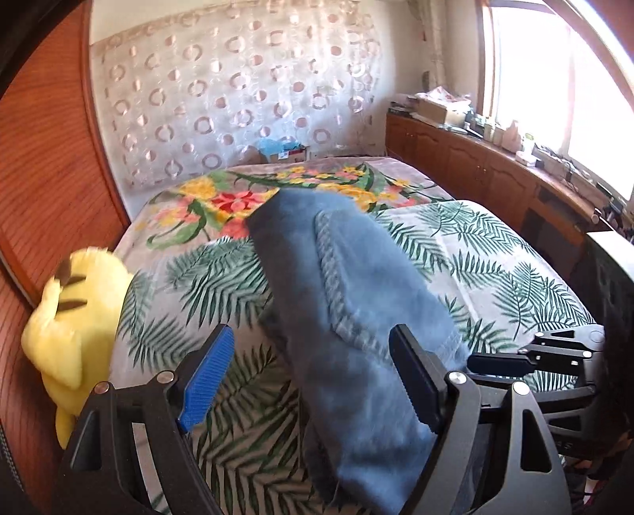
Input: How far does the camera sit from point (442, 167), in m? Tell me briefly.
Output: Roughly 1.43 metres.
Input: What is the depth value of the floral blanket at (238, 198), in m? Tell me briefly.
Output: Roughly 1.01 metres.
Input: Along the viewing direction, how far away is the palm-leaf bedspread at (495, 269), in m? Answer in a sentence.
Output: It's 0.28 metres away.
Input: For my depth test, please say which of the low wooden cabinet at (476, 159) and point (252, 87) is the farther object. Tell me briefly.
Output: Probably point (252, 87).
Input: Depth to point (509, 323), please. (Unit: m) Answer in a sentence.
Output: It's 0.21 metres away.
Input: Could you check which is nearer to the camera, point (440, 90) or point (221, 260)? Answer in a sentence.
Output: That's point (221, 260).
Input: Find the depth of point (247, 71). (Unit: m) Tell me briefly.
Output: Approximately 1.31 metres.
